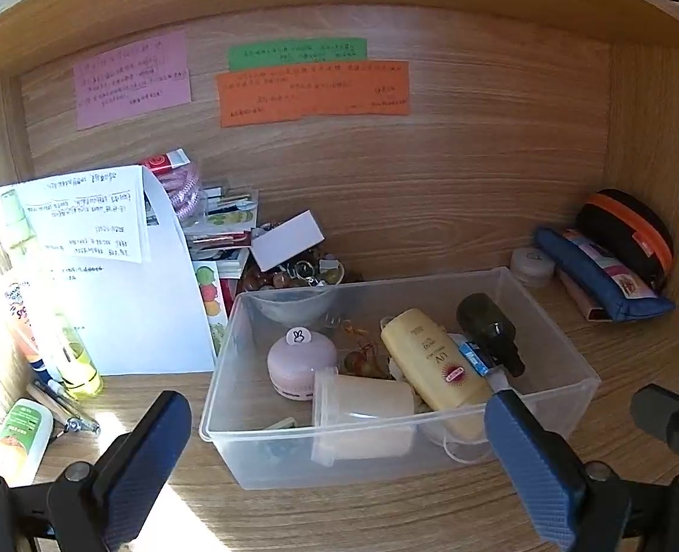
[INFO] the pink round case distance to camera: 29.1 cm
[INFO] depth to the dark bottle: 29.5 cm
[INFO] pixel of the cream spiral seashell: Not in the image
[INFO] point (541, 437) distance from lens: 7.5 cm
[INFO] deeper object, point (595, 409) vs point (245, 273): Point (245, 273)
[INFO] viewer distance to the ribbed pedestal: Can't see any ribbed pedestal
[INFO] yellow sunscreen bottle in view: Yes
